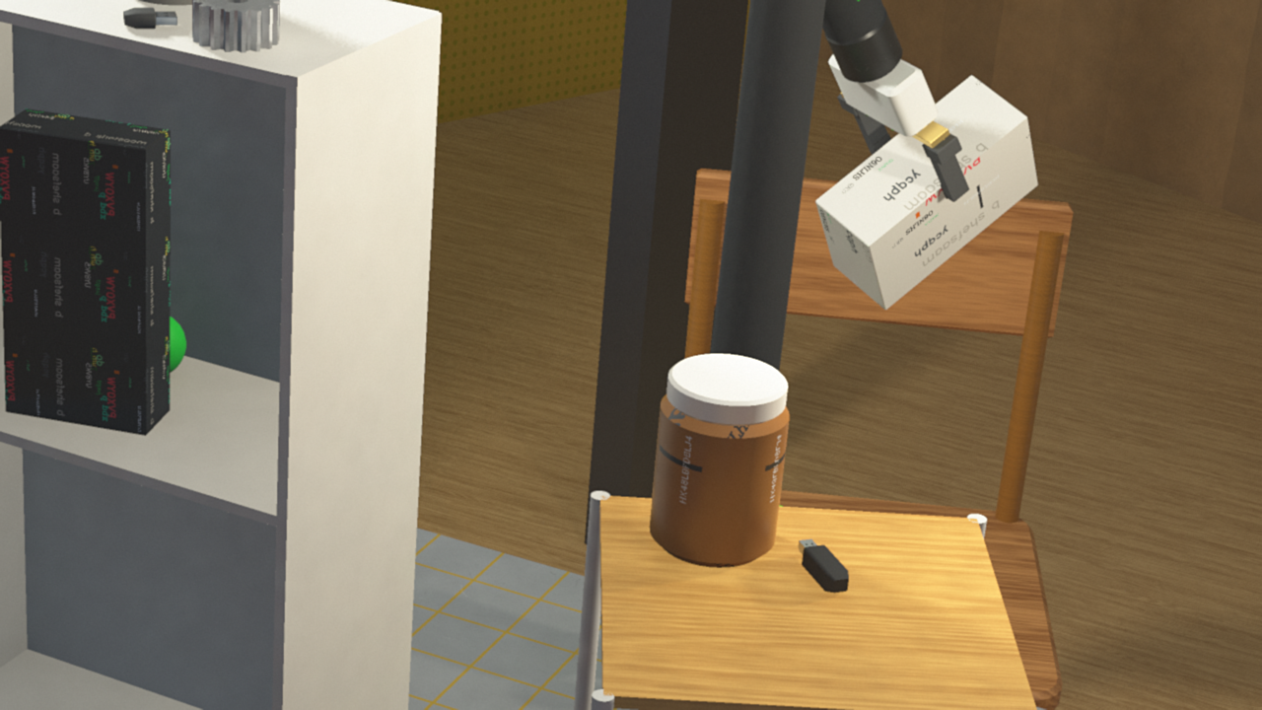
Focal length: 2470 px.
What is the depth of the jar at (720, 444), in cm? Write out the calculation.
Actual span ~ 11.8 cm
Edge pixels: (707, 566), (731, 355)
Span in pixels = sqrt((731 - 707)**2 + (566 - 355)**2) = 212 px
Distance = focal length * actual span / span in pixels = 2470 * 11.8 / 212 = 137.5 cm
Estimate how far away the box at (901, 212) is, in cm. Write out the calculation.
Actual span ~ 19.4 cm
Edge pixels: (836, 266), (1023, 113)
Span in pixels = sqrt((1023 - 836)**2 + (266 - 113)**2) = 242 px
Distance = focal length * actual span / span in pixels = 2470 * 19.4 / 242 = 198.0 cm
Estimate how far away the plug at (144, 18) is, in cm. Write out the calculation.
Actual span ~ 2.9 cm
Edge pixels: (123, 18), (176, 18)
Span in pixels = 176 - 123 = 53 px
Distance = focal length * actual span / span in pixels = 2470 * 2.9 / 53 = 135.2 cm
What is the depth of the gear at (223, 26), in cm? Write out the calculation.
Actual span ~ 4.7 cm
Edge pixels: (192, 26), (279, 26)
Span in pixels = 279 - 192 = 87 px
Distance = focal length * actual span / span in pixels = 2470 * 4.7 / 87 = 133.4 cm
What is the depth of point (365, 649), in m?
1.564
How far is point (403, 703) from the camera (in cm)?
163.7
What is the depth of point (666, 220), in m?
3.531
